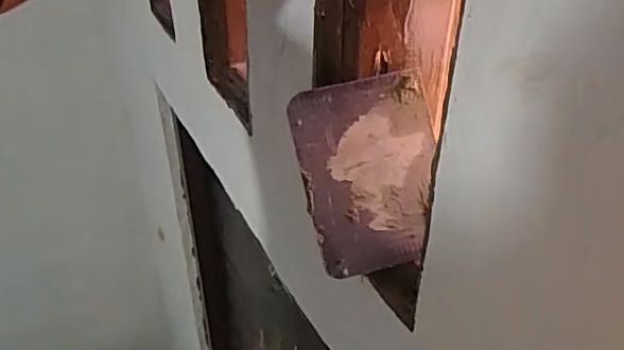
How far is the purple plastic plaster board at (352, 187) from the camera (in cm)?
45.5
